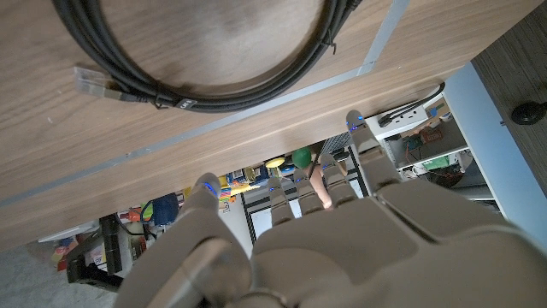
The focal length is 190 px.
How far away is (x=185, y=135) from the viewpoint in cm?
26.1

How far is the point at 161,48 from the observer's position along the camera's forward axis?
0.14 meters

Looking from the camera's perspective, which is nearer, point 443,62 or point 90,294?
point 443,62

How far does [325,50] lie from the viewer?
17.1 cm

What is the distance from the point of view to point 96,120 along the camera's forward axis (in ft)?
0.60

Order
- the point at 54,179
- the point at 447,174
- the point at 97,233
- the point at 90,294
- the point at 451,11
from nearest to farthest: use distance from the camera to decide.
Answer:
the point at 451,11
the point at 54,179
the point at 97,233
the point at 90,294
the point at 447,174

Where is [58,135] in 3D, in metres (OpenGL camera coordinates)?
(-0.212, 0.025, -0.186)

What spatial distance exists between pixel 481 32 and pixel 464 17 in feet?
0.25

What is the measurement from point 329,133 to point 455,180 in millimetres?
1931

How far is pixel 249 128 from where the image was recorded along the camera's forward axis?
0.984ft

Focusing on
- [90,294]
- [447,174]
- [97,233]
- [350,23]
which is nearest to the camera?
[350,23]

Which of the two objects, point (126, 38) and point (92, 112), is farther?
point (92, 112)

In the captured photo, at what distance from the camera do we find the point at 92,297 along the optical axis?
98.1cm

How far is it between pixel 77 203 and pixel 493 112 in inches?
69.99

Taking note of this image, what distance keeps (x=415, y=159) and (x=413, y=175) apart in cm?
21.0

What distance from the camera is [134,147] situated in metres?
0.25

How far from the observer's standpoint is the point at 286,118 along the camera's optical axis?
1.007 feet

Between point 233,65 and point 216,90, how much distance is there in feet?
0.11

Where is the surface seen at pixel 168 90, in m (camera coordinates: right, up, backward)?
(-0.093, 0.059, -0.167)

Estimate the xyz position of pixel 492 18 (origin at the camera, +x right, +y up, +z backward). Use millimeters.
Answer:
(261, 159, -227)

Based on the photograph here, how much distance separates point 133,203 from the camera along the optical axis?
50.6 cm

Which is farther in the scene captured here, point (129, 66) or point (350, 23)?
point (350, 23)

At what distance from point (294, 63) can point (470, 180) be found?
213.9 cm
